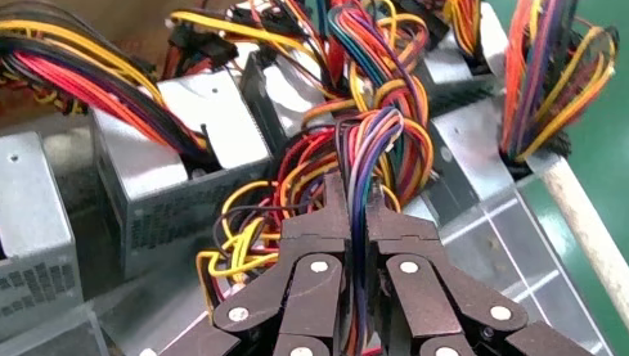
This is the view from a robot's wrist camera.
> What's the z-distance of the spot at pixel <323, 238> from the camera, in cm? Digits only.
13.0
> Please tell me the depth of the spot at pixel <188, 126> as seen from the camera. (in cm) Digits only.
31.4
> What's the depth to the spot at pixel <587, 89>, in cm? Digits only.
35.7
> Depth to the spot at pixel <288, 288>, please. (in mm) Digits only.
112
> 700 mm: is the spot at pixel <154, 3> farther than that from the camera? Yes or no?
No
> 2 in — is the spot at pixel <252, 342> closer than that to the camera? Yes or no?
No
